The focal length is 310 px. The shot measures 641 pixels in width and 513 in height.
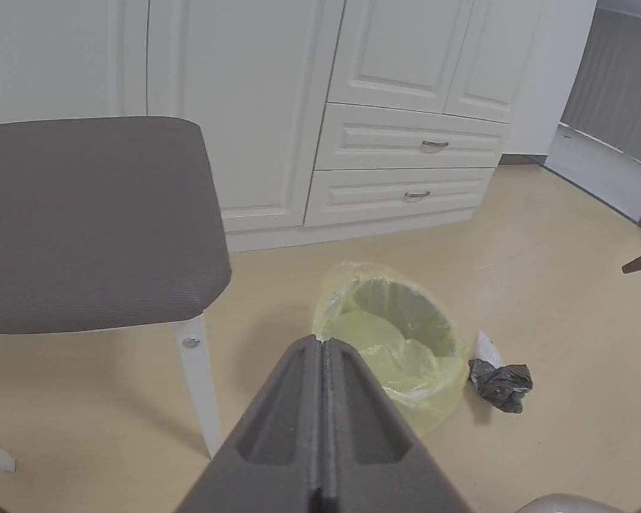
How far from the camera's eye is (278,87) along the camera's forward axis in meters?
0.612

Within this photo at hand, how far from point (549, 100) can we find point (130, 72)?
2.681 meters

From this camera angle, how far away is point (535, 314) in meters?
0.889

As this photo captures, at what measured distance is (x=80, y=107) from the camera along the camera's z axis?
474mm

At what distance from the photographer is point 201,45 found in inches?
19.33

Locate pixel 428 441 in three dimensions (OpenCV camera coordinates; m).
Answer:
(0.204, 0.368, 0.573)

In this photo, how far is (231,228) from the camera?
32.48 inches

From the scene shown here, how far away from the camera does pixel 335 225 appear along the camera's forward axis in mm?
973

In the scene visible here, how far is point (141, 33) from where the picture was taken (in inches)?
16.97

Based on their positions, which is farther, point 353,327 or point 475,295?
point 475,295

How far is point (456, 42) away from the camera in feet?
2.271

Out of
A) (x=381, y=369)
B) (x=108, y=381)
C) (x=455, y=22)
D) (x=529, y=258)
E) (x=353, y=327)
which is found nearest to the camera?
(x=381, y=369)

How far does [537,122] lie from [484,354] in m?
2.211

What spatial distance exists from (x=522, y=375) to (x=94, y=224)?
74.1 cm

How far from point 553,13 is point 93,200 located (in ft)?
8.359

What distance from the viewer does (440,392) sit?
1.314 ft

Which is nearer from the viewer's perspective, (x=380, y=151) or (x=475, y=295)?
(x=380, y=151)

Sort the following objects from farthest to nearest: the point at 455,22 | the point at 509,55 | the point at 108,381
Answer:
the point at 509,55, the point at 455,22, the point at 108,381

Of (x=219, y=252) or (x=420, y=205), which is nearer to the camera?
(x=219, y=252)

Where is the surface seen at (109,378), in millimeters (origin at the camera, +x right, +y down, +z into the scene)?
(-401, 254, 539)

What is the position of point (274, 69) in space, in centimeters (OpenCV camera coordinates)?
(-10.0, -38.9, 58.0)

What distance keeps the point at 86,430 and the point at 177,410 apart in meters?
0.167

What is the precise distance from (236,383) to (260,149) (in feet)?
1.667
